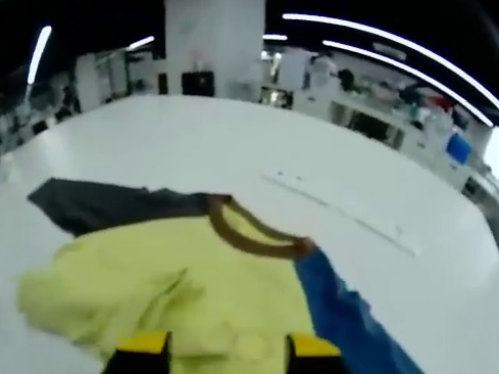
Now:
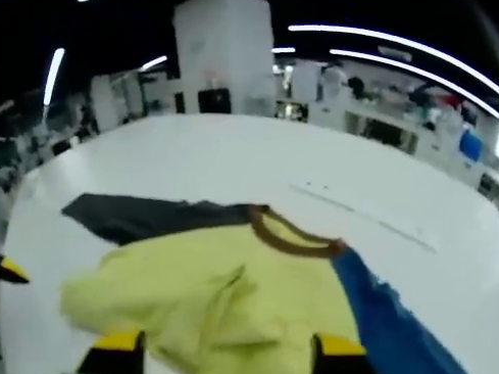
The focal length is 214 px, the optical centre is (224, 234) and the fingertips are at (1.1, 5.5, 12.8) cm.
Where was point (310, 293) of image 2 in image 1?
[267, 299]
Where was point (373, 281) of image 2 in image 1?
[340, 287]
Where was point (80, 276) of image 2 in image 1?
[35, 269]
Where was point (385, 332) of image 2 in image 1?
[349, 347]
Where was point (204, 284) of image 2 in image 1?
[148, 285]
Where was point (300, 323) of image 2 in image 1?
[253, 333]
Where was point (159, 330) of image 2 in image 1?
[99, 336]
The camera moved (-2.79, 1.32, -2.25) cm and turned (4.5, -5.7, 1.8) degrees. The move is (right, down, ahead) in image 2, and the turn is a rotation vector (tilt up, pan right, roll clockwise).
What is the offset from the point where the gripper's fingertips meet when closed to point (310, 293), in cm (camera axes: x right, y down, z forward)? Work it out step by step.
Match in image 1: (267, 299)
Lens distortion: too large to triangulate
Depth by eye ≈ 20.4 cm
Right of the camera ≈ 8.9 cm
Down from the camera ≈ 6.1 cm
Offset = (right, down, depth) - fingertips = (8.9, 6.1, 20.4) - (1.1, 5.5, 12.8) = (7.8, 0.6, 7.6) cm
Between the fingers? no
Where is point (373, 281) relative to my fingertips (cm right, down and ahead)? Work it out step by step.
Match in image 1: (340, 287)
Lens distortion: too large to triangulate
Depth by eye ≈ 19.8 cm
Right of the camera ≈ 17.1 cm
Down from the camera ≈ 5.4 cm
Offset = (right, down, depth) - fingertips = (17.1, 5.4, 19.8) - (1.1, 5.5, 12.8) = (16.0, -0.1, 7.0) cm
Between the fingers? no
